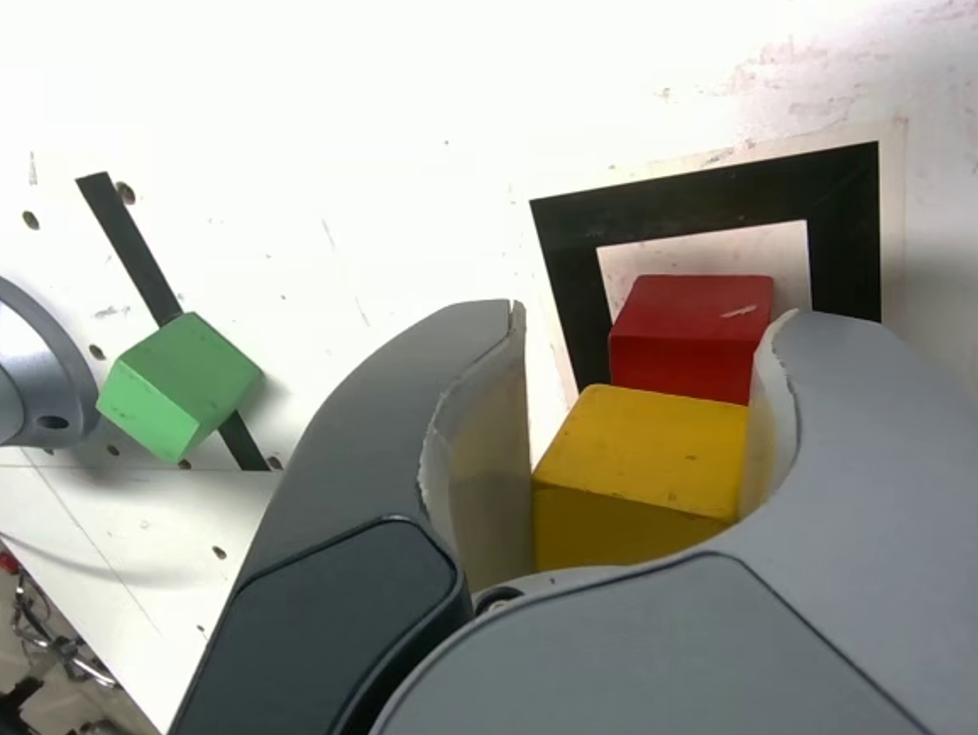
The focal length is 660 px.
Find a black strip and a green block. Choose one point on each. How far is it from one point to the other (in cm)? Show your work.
Black strip: pixel (98, 190), depth ≈ 26.5 cm
Green block: pixel (175, 388), depth ≈ 25.8 cm
Offset across the image ≈ 8.7 cm
Depth offset = 26.5 - 25.8 = 0.7 cm
Total distance = sqrt(offset across the image^2 + depth offset^2) = sqrt(8.7^2 + 0.7^2) = 8.7 cm
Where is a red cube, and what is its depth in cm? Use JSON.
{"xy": [686, 334], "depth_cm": 17.2}
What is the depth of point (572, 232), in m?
0.208
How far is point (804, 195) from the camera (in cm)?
18.0
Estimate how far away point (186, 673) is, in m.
0.494
